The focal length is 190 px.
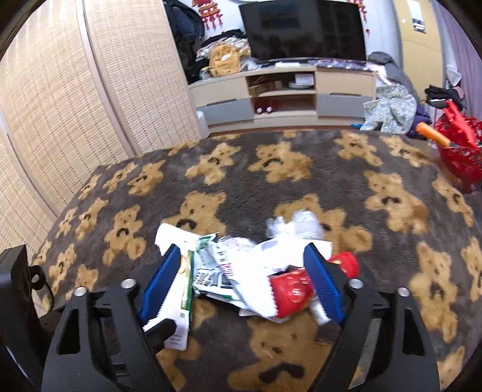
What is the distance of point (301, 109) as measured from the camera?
1.326 m

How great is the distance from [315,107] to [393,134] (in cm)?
108.7

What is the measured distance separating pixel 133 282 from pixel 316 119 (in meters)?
1.505

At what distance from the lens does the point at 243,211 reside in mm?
256

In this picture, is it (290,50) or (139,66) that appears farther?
(290,50)

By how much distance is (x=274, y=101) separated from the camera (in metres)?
1.338

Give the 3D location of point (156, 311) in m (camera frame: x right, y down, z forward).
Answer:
(-0.041, 0.055, 0.071)

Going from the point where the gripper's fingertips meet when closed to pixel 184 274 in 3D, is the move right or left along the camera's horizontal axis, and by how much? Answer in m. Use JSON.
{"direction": "left", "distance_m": 0.058}

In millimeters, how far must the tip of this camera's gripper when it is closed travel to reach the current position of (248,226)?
106

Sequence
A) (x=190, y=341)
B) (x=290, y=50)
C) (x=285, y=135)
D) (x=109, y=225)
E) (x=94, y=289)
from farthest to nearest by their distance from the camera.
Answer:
(x=290, y=50) > (x=285, y=135) > (x=109, y=225) > (x=94, y=289) > (x=190, y=341)

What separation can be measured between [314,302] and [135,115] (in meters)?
0.854

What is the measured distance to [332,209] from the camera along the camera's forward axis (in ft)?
0.733

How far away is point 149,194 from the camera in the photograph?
34.3 cm

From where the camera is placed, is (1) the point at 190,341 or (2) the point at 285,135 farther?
(2) the point at 285,135

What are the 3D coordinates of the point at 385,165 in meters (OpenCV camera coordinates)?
(0.264, -0.059, 0.257)

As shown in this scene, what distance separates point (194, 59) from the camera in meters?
1.300

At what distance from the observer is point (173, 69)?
76.3 cm

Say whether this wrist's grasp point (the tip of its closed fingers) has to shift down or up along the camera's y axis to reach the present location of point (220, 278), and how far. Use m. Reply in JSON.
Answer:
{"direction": "down", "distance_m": 0.033}

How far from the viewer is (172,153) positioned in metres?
0.456

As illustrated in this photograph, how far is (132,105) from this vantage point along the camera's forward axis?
0.619m

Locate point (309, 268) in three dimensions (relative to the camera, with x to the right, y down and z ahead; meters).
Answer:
(0.042, 0.043, 0.103)

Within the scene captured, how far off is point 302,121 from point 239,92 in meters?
0.540

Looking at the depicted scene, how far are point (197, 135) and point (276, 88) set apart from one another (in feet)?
2.525

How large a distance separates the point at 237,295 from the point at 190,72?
1.824 metres

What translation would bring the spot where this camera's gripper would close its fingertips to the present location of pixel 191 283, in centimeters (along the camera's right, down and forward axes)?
(-5.0, 4.9, 3.9)

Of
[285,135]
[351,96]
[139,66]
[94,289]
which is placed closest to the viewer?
[94,289]

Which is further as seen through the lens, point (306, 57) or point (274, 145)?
point (306, 57)
